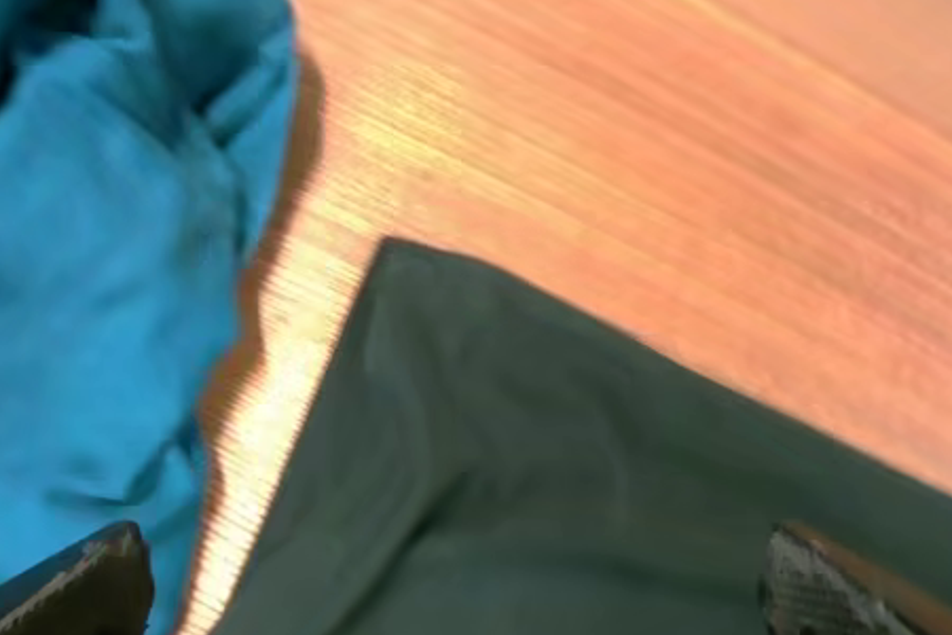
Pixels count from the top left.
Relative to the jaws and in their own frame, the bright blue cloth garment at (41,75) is 4.9 inches left, 1.8 inches up and 5.6 inches forward.
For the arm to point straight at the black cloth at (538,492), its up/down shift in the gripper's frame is 4.1 inches down.
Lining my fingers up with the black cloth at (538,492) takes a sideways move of 1.2 inches right.
